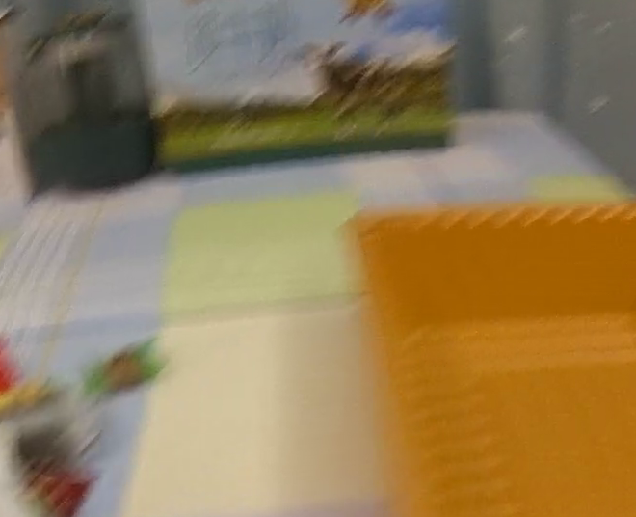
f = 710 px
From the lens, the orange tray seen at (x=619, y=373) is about 367 mm away.
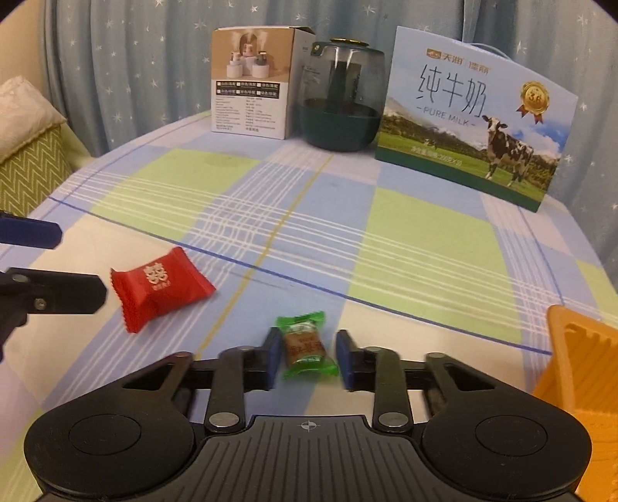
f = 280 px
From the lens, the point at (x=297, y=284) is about 207 mm away.
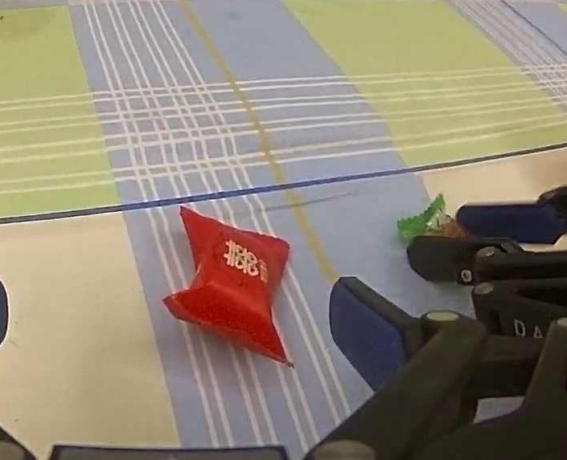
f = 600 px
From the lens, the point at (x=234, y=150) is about 288 mm away.
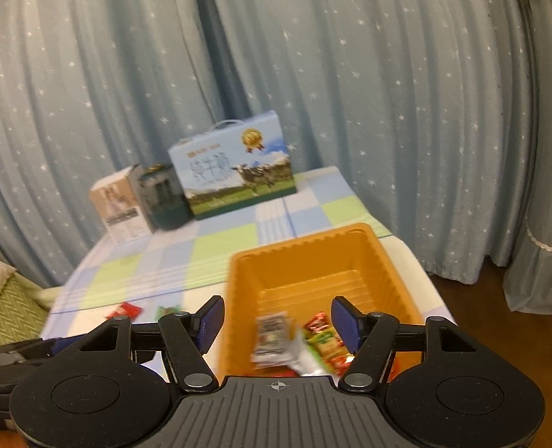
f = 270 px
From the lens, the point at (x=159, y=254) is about 608 mm away.
